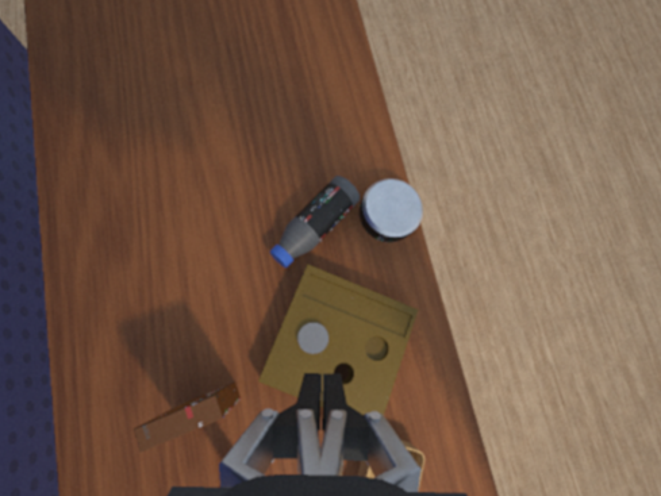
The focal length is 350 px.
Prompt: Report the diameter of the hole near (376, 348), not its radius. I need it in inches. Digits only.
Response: 1.2

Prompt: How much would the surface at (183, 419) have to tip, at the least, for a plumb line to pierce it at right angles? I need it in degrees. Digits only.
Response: 0

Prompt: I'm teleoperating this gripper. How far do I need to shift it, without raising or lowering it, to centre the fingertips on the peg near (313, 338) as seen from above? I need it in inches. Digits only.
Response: 1.3

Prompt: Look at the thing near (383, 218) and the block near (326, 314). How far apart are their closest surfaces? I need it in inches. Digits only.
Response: 3.1

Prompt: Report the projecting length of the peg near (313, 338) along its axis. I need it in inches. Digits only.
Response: 0.3

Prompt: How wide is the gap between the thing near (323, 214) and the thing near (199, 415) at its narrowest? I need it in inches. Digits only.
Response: 6.1

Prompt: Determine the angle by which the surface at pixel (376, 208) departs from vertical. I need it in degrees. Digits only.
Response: 90

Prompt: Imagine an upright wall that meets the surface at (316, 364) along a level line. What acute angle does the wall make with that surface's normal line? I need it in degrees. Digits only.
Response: 0

